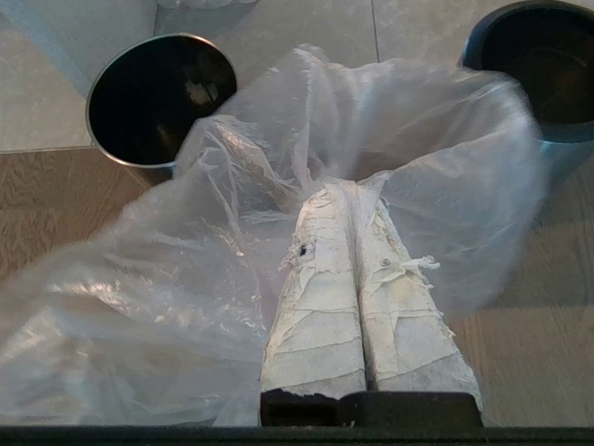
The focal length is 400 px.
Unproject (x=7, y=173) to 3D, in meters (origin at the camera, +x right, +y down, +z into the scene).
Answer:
(-0.606, -0.103, 0.853)

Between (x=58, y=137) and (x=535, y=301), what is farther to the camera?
(x=58, y=137)

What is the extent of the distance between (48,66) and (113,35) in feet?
0.860

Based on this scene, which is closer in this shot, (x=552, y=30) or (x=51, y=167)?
(x=552, y=30)

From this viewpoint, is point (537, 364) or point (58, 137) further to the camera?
point (58, 137)

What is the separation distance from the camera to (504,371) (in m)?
0.630

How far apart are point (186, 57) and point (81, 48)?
0.241 meters

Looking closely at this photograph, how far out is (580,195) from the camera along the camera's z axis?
0.719 m

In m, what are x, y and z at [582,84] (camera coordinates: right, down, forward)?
(0.378, -0.183, 0.513)

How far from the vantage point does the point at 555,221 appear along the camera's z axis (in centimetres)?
70.5

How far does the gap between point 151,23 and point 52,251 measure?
55.7 cm

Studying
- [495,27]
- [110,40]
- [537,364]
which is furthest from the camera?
[110,40]

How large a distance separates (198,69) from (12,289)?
539 millimetres

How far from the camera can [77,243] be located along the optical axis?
779mm

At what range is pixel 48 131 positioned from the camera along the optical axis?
2.895ft

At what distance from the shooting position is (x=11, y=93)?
0.932 m

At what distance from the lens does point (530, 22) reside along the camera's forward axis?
19.87 inches

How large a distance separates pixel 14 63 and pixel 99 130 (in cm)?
67.8

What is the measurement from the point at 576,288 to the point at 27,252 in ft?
3.298

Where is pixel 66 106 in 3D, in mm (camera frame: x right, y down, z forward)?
(-512, -259, 903)

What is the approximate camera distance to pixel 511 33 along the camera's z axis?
1.677ft

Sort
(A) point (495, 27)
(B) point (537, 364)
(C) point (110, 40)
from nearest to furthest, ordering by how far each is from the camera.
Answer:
(A) point (495, 27)
(B) point (537, 364)
(C) point (110, 40)

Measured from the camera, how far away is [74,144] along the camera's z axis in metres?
0.863
